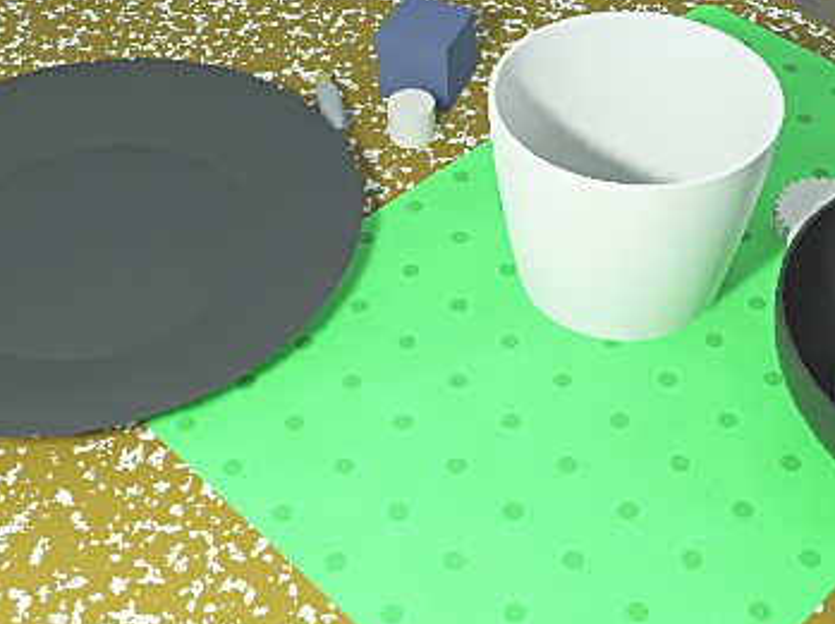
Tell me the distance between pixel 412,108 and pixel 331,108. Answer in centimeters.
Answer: 4.5
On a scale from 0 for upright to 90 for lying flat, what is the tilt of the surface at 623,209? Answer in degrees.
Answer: 4
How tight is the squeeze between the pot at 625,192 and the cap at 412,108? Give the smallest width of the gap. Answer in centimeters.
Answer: 7.9
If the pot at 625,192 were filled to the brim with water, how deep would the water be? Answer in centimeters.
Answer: 9.3
